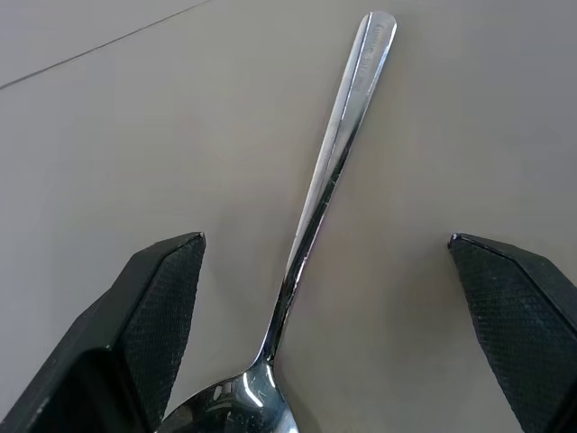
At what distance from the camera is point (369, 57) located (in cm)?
11.1

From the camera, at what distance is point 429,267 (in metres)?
0.10

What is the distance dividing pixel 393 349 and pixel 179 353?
0.06 meters

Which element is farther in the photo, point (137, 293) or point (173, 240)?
point (173, 240)

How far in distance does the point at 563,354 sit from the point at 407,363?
39 millimetres

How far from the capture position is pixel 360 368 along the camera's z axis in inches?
3.80

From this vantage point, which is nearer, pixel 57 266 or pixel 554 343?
pixel 554 343

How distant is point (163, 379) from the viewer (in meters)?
0.07

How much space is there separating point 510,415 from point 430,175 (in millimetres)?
62

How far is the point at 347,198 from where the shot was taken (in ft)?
0.34

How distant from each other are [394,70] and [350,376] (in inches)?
3.56

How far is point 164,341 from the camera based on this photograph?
0.07m

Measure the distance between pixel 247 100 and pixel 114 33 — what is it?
69mm

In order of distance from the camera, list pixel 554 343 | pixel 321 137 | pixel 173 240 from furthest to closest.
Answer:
pixel 321 137 → pixel 173 240 → pixel 554 343

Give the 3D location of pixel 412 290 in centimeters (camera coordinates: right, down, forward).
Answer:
(3.4, 2.0, 9.9)

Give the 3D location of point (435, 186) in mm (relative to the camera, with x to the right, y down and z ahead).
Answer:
(41, -9, 102)

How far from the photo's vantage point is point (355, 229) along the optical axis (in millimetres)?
103

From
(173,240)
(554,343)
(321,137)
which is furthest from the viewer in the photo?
(321,137)

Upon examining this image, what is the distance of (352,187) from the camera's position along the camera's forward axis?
105mm

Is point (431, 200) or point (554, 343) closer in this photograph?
point (554, 343)

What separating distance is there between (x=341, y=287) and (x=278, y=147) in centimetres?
4.6

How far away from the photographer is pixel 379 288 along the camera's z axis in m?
0.10

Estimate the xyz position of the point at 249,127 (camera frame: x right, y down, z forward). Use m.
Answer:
(-0.013, -0.029, 0.115)
